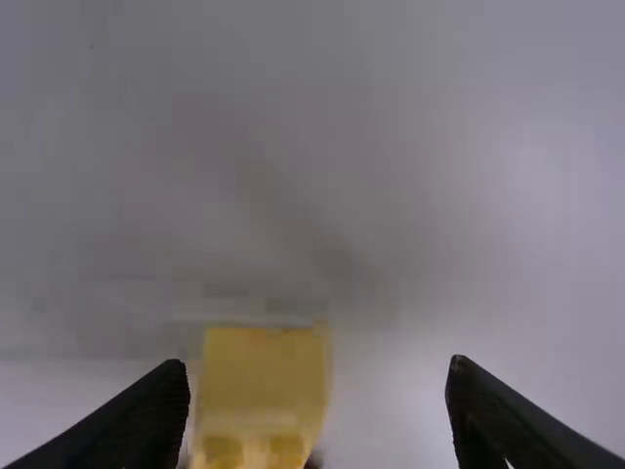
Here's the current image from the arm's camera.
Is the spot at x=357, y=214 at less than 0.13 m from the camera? yes
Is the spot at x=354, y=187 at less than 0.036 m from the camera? no
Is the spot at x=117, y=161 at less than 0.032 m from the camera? no
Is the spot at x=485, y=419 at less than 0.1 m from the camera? yes
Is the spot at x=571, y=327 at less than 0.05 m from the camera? no
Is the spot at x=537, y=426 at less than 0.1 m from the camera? yes
